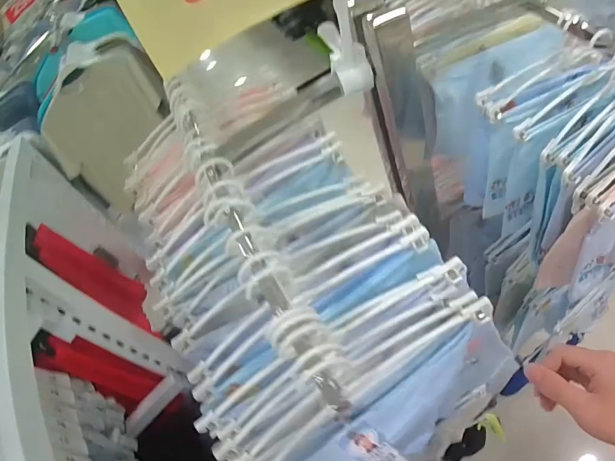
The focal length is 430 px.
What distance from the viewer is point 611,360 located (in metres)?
0.271

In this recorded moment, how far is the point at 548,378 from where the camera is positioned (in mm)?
292

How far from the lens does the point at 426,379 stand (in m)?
0.344

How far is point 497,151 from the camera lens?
48.0 centimetres

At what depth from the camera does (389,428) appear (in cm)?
36.4

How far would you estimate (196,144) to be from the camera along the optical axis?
44.3cm

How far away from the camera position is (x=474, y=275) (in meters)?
0.793

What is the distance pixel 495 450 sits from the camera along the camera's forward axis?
1.261 metres
